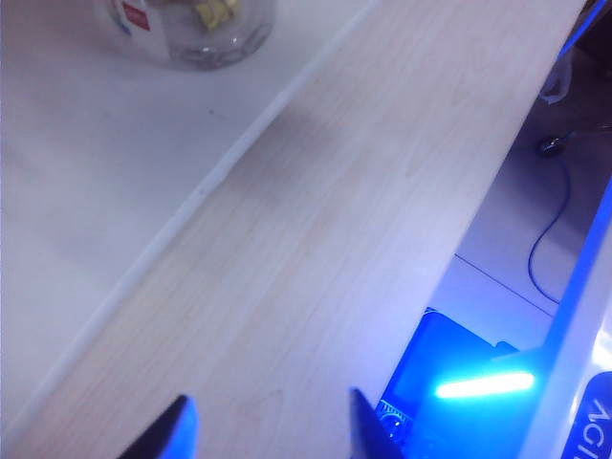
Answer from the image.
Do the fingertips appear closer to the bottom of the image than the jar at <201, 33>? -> Yes.
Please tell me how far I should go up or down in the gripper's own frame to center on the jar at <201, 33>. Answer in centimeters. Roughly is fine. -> Up by 6 centimeters.
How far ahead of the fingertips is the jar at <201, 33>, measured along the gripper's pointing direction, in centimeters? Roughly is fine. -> 22 centimeters.
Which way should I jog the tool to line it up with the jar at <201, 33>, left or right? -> Left.
